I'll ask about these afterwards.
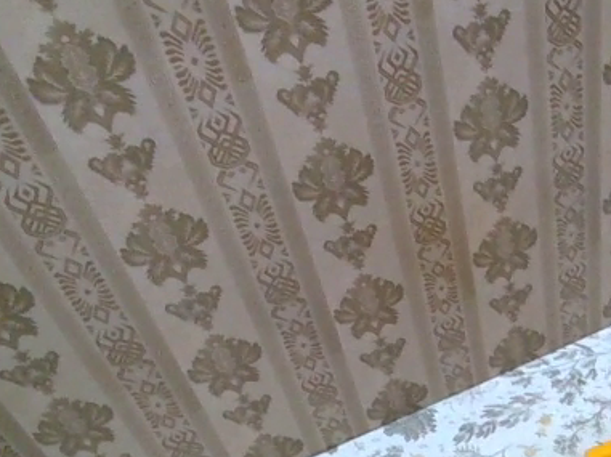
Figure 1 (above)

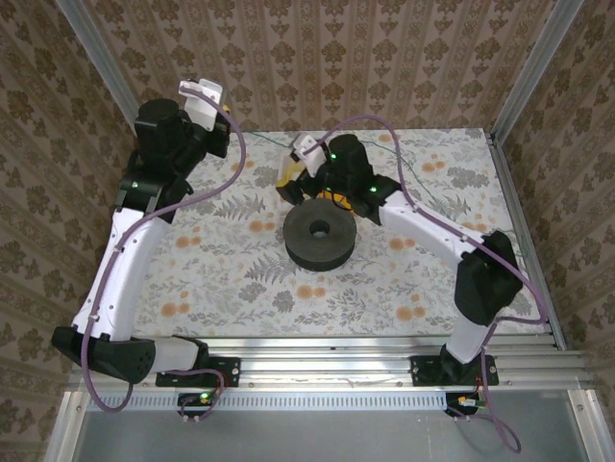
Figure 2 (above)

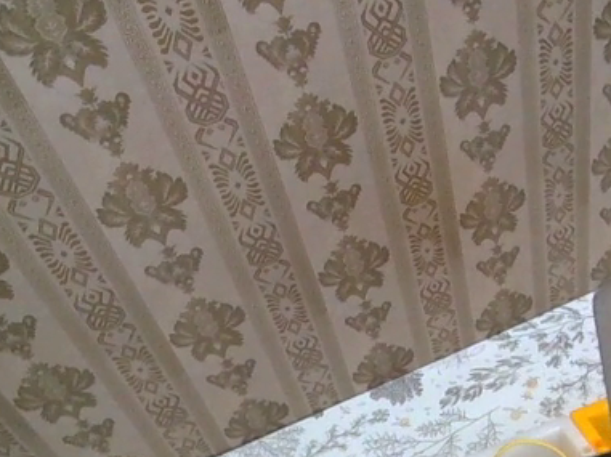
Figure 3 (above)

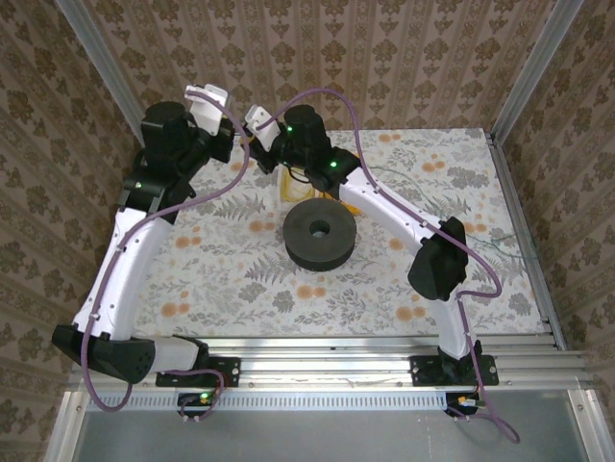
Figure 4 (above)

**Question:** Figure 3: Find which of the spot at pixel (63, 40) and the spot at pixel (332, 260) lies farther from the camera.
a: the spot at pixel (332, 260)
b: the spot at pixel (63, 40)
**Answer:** a

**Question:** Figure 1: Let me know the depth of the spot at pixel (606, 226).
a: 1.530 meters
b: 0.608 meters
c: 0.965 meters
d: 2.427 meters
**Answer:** b

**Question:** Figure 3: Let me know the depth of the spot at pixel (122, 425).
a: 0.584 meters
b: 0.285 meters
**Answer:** a

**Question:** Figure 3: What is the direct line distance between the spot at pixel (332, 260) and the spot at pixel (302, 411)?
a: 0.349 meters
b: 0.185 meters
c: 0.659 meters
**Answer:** b

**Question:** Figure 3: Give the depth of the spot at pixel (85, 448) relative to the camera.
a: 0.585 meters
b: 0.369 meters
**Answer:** a

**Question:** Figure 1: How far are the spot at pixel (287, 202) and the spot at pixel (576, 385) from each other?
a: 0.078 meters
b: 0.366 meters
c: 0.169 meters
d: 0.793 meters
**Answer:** b

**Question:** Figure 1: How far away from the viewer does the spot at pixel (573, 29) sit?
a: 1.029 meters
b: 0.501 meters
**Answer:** b

